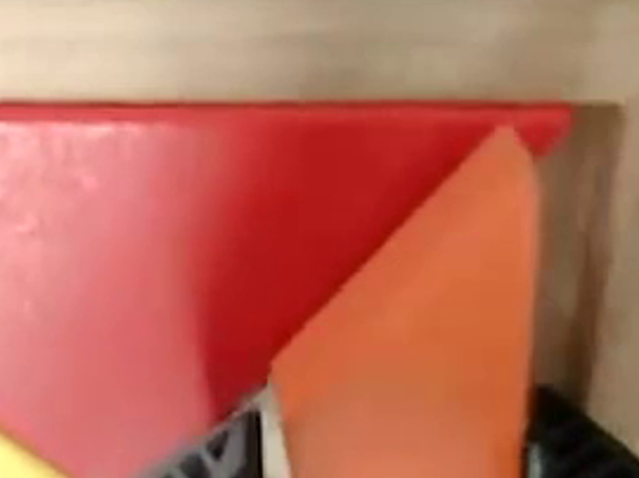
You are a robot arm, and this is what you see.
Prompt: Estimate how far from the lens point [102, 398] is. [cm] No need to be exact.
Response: 12

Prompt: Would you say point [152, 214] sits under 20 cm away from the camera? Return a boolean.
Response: true

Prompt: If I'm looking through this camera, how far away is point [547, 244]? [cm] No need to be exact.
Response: 11

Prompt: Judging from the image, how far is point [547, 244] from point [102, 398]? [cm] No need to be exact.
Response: 5

